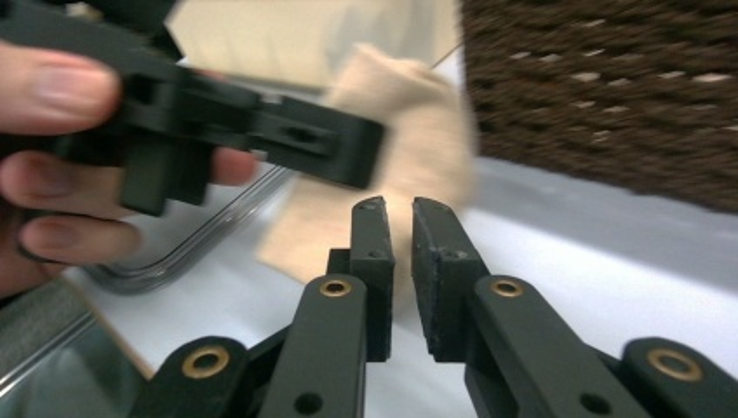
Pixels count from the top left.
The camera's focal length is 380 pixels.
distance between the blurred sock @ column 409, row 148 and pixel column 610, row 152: 9.8 centimeters
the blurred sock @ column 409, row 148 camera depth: 13.3 centimeters
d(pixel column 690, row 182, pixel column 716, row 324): 5.9 centimeters
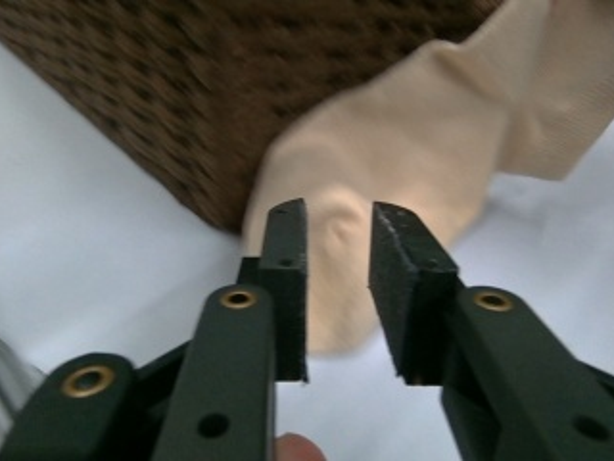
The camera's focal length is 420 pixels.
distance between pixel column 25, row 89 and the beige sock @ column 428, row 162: 22.3 centimeters
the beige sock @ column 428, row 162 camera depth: 16.4 centimeters
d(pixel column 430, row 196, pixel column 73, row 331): 14.0 centimeters
